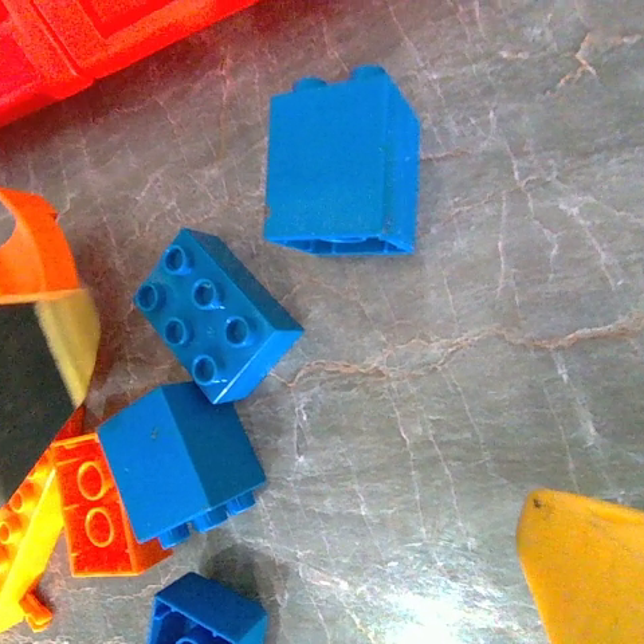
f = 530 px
how wide would u say the blue lego at (342, 177) is
Answer in cm. Answer in a sentence.
A gripper closing on the blue lego at (342, 177) needs an opening of about 4.1 centimeters.
Of the blue brick at (184, 463) and the blue lego at (342, 177), which one is farther from the camera? Answer in a sentence.
From the camera's viewpoint, the farther of the blue lego at (342, 177) and the blue brick at (184, 463) is the blue brick.
Exceeds 7.2 centimeters in width: the blue brick at (184, 463)?
no
